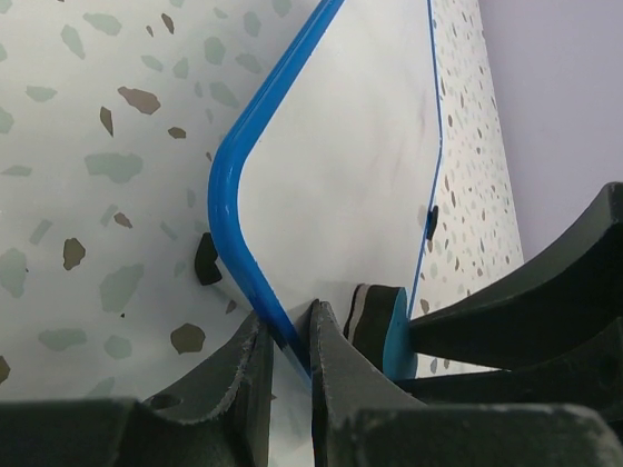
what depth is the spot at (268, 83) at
About 11.7cm.

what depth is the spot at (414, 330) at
About 20.3cm.

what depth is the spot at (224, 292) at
About 22.3cm.

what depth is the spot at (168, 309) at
About 19.7cm.

